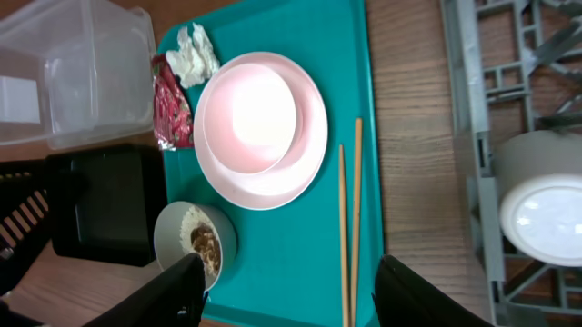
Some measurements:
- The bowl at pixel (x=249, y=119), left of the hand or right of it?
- left
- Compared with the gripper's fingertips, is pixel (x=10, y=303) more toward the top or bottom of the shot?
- bottom
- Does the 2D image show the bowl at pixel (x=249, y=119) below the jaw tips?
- no
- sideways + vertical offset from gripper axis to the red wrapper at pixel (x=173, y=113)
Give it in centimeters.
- 16 cm left and 4 cm down
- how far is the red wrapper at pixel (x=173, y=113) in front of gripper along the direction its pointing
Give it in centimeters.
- 33 cm
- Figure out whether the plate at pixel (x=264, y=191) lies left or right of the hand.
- left
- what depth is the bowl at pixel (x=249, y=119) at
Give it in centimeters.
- 36 cm
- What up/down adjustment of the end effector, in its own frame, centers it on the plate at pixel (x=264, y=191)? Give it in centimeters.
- 11 cm down
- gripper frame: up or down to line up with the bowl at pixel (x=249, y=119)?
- down
